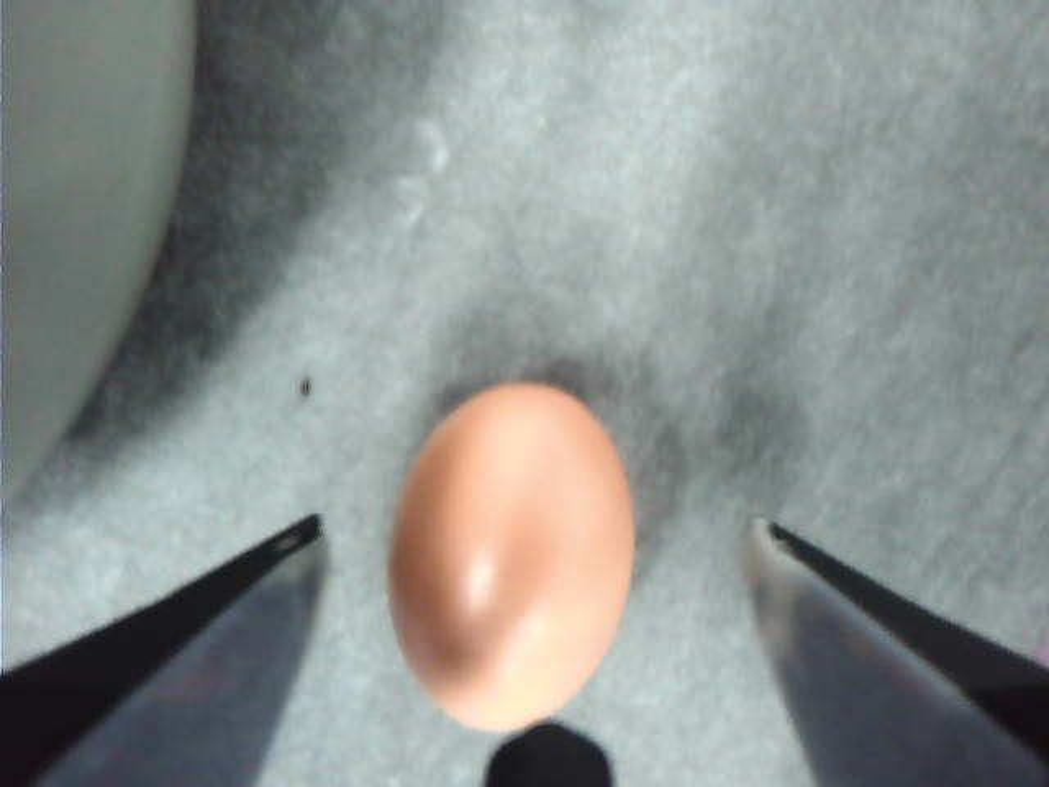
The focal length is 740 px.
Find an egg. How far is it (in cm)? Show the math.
Location: (512, 548)
Edges: (478, 726), (546, 385)
Size in pixels = sqrt((546 - 478)^2 + (726 - 385)^2) = 348 px
True size: about 5.9 cm
Distance = focal length * true size / size in pixels = 740 * 5.9 / 348 = 12.5 cm
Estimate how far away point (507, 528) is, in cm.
12.0
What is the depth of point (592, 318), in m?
0.156
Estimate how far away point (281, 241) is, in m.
0.163
